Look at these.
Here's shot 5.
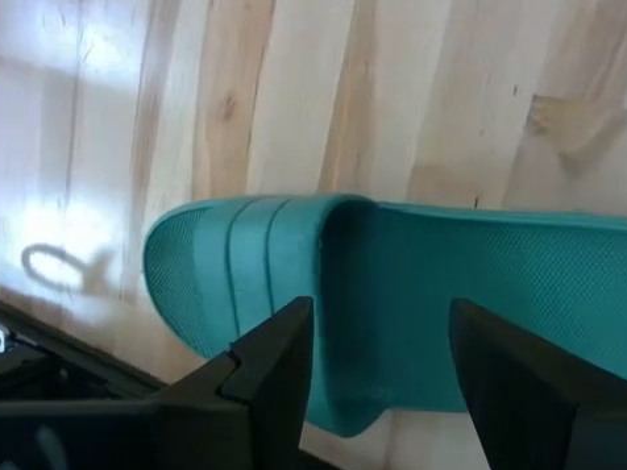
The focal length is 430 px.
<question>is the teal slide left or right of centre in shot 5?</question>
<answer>Right.</answer>
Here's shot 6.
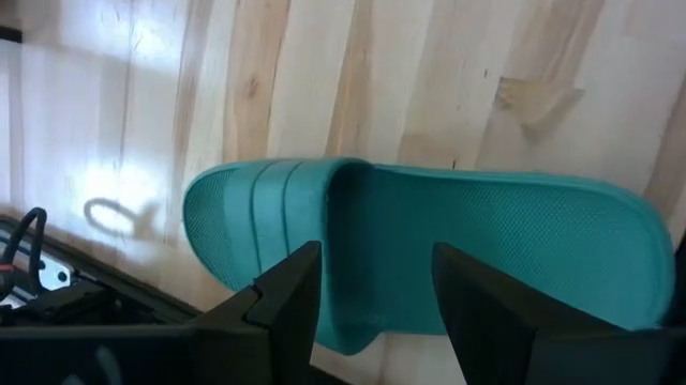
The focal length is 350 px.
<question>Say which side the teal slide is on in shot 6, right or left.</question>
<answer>Right.</answer>
